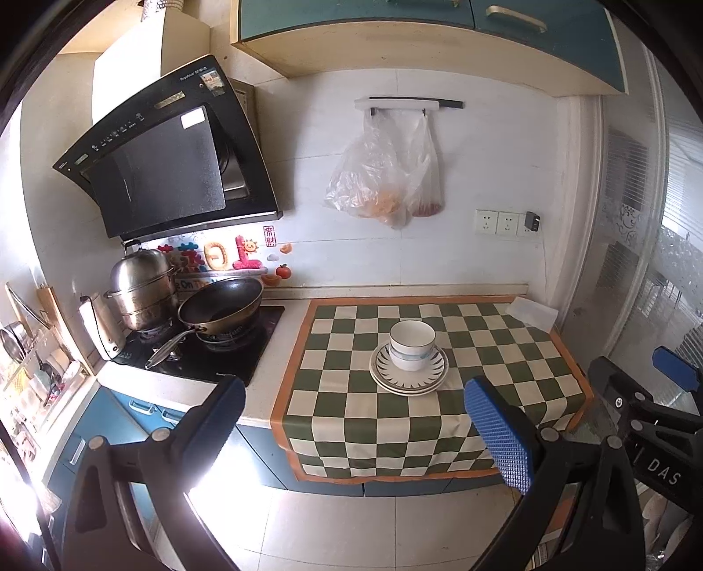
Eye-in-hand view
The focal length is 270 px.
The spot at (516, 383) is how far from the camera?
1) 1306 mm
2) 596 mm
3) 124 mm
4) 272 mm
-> 2) 596 mm
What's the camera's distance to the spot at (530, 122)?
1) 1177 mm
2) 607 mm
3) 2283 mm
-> 2) 607 mm
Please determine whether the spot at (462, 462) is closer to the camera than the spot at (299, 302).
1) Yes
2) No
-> 1) Yes
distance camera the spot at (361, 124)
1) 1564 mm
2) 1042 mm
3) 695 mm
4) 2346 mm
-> 3) 695 mm
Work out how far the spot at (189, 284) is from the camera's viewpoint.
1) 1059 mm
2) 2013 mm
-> 1) 1059 mm
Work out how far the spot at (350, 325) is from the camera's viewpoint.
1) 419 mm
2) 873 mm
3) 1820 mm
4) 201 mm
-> 2) 873 mm
